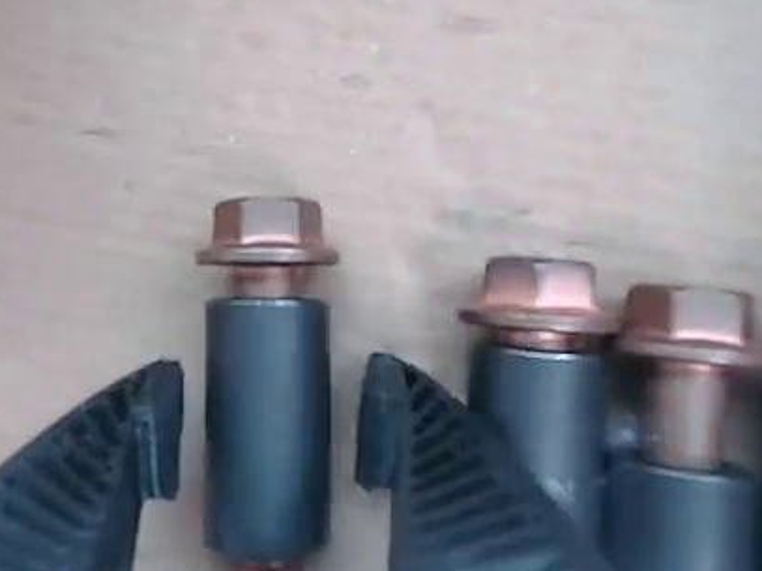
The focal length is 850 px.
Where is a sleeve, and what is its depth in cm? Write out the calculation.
Pixel: (266, 448)
Opposite edges: (267, 300), (267, 560)
Size in pixels = 560 − 300 = 260 px
Physical size ≈ 3.8 cm
Depth = focal length × physical size ÷ size in pixels = 850 × 3.8 ÷ 260 = 12.4 cm
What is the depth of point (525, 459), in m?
0.118
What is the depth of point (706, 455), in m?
0.116
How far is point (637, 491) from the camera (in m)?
0.117
